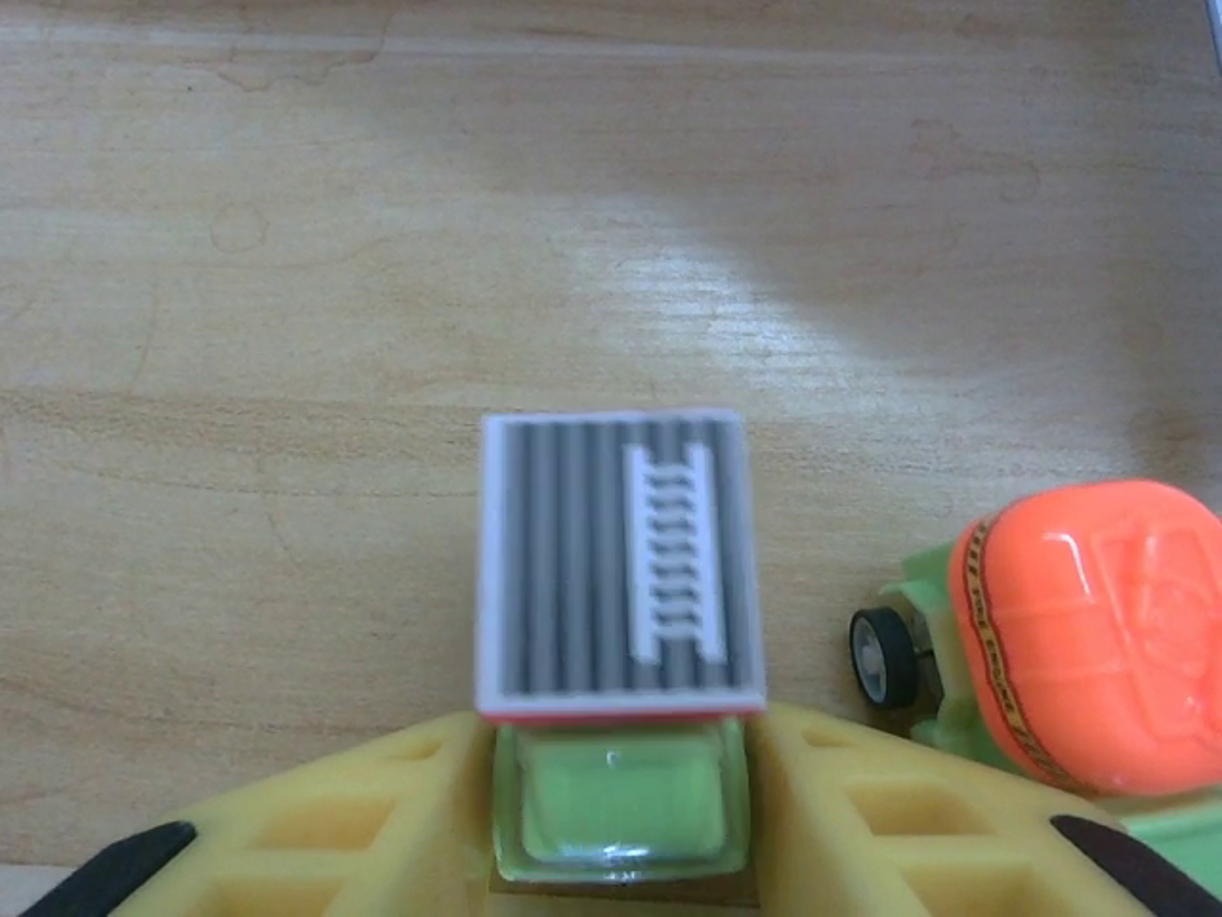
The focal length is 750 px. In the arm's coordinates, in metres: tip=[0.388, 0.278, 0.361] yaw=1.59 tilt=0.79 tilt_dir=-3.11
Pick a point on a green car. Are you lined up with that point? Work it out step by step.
Green car: at (615, 801)
Where the gripper would land if it went straight down: (622, 741)
Offset right in the picture ≈ -0.001 m
Offset up in the picture ≈ -0.005 m
Picture right, in the arm's axes = (cos(yaw), sin(yaw)) = (cos(1.59), sin(1.59)) = (-0.019, 1.000)
Picture up, in the arm's axes = (-sin(yaw), cos(yaw)) = (-1.000, -0.019)
Move = offset right · picture right + offset up · picture up = -0.001 · (-0.019, 1.000) + (-0.005) · (-1.000, -0.019) = (0.005, -0.001) m
Target = tip + move = (0.388, 0.278) + (0.005, -0.001) = (0.393, 0.277) m
Distance to move = √(0.005² + (-0.001)²) = 0.005 m
Lined up (within 0.02 m)? 0.005 < 0.02, so yes
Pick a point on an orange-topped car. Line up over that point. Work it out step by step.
Orange-topped car: at (1089, 640)
Where the gripper would land if it went straight down: (622, 741)
Offset right in the picture ≈ 0.043 m
Offset up in the picture ≈ 0.009 m
Picture right, in the arm's axes = (cos(yaw), sin(yaw)) = (cos(1.59), sin(1.59)) = (-0.019, 1.000)
Picture up, in the arm's axes = (-sin(yaw), cos(yaw)) = (-1.000, -0.019)
Move = offset right · picture right + offset up · picture up = 0.043 · (-0.019, 1.000) + 0.009 · (-1.000, -0.019) = (-0.010, 0.043) m
Target = tip + move = (0.388, 0.278) + (-0.010, 0.043) = (0.378, 0.321) m
Distance to move = √((-0.010)² + 0.043²) = 0.044 m
Lined up before the move (within 0.02 m)? 0.044 ≥ 0.02, so no
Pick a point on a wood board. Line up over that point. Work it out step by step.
Wood board: at (287, 287)
Where the gripper would land if it went straight down: (622, 741)
Offset right in the picture ≈ -0.054 m
Offset up in the picture ≈ 0.070 m
Picture right, in the arm's axes = (cos(yaw), sin(yaw)) = (cos(1.59), sin(1.59)) = (-0.019, 1.000)
Picture up, in the arm's axes = (-sin(yaw), cos(yaw)) = (-1.000, -0.019)
Move = offset right · picture right + offset up · picture up = -0.054 · (-0.019, 1.000) + 0.070 · (-1.000, -0.019) = (-0.069, -0.055) m
Target = tip + move = (0.388, 0.278) + (-0.069, -0.055) = (0.319, 0.223) m
Distance to move = √((-0.069)² + (-0.055)²) = 0.088 m
Lined up before the move (within 0.02 m)? 0.088 ≥ 0.02, so no
